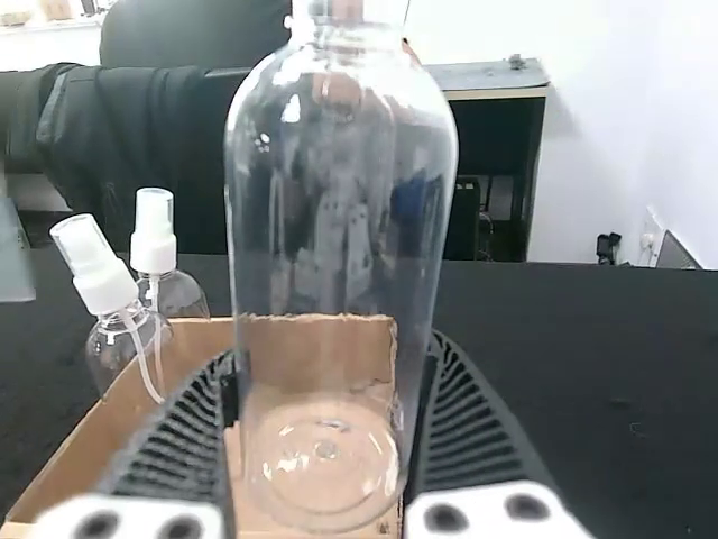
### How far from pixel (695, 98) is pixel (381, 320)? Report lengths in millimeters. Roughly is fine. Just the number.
1174

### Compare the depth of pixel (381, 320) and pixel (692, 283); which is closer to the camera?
pixel (381, 320)

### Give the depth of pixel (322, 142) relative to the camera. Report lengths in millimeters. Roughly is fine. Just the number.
83

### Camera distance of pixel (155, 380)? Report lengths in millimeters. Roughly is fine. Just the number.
268

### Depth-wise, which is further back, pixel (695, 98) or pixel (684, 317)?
pixel (695, 98)

